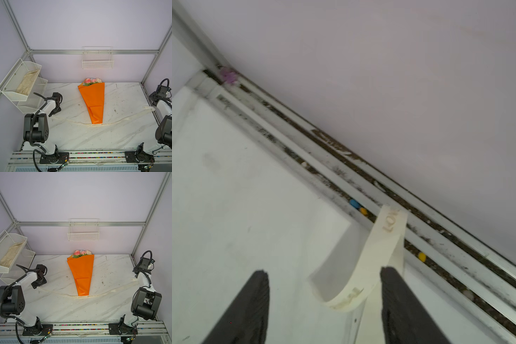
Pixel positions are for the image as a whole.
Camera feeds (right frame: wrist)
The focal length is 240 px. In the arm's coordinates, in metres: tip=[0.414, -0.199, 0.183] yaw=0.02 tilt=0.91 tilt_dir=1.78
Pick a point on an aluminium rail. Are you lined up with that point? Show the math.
Aluminium rail: pixel (426, 219)
Spot straight below the gripper: (358, 267)
Gap right in the picture ≈ 0.081 m
Gap up in the picture ≈ 0.048 m
Picture right, in the arm's axes = (cos(yaw), sin(yaw)) = (cos(0.02), sin(0.02)) = (1.000, 0.020)
Picture up, in the arm's axes = (-sin(yaw), cos(yaw)) = (-0.020, 1.000)
Move = gap right × picture right + gap up × picture up = 0.081 × (1.000, 0.020) + 0.048 × (-0.020, 1.000) = (0.080, 0.050) m
Target = tip + move = (0.414, -0.199) + (0.080, 0.050) = (0.494, -0.149) m
Length of the move = √(0.080² + 0.050²) = 0.094 m
Lined up (within 0.02 m)? 0.094 ≥ 0.02, so no
